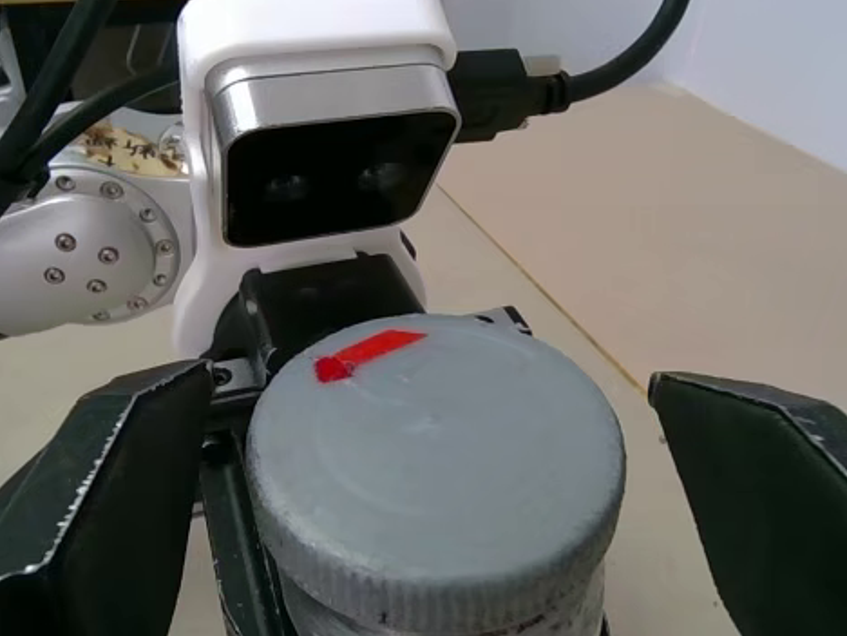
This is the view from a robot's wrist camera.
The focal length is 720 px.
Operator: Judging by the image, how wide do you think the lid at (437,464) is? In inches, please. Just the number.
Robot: 1.8
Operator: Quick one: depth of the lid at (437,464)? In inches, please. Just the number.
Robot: 3.5
